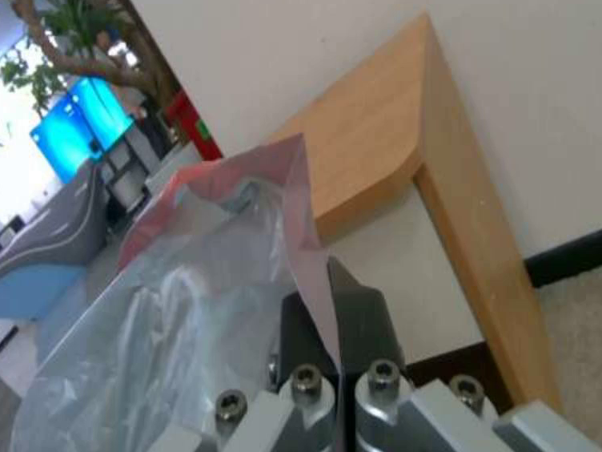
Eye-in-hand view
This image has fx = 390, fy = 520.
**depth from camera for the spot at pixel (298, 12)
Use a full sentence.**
In this image, the depth of the spot at pixel (298, 12) is roughly 0.636 metres.

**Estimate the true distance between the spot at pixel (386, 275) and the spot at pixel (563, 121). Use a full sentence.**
In the real scene, the spot at pixel (386, 275) and the spot at pixel (563, 121) are separated by 0.443 metres, point to point.

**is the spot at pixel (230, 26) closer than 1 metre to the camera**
yes

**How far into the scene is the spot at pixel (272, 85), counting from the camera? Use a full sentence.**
From the viewpoint of this photo, the spot at pixel (272, 85) is 0.702 metres away.

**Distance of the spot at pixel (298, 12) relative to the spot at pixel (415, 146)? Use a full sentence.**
A string stretched from the spot at pixel (415, 146) to the spot at pixel (298, 12) would measure 0.399 metres.

